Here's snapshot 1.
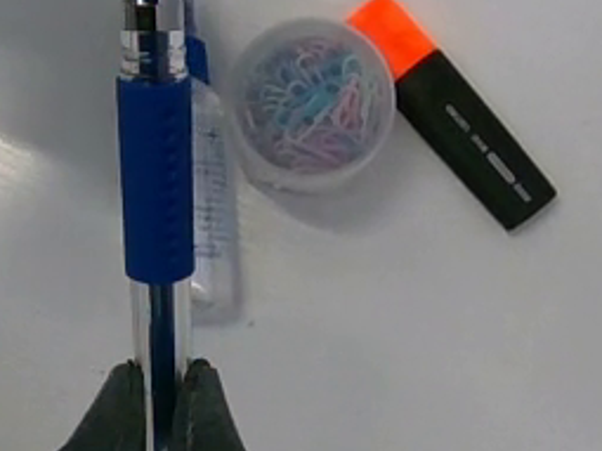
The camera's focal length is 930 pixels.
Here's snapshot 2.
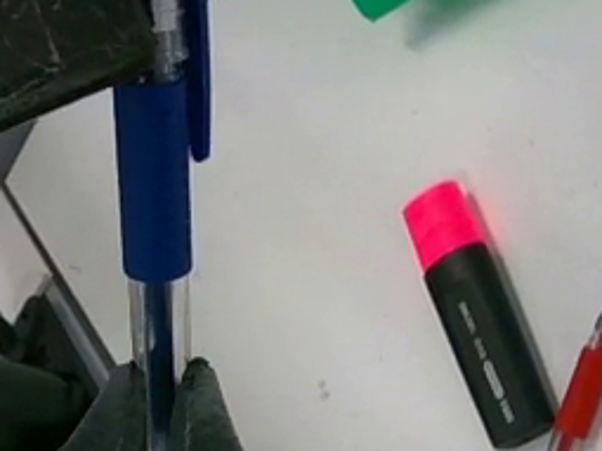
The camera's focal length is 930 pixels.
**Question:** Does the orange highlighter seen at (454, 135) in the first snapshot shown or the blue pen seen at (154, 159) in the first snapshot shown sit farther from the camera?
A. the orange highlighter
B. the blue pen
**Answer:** A

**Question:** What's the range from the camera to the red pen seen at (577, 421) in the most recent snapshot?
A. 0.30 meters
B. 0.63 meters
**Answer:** A

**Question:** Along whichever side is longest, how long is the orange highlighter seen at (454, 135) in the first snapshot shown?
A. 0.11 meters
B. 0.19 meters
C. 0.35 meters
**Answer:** A

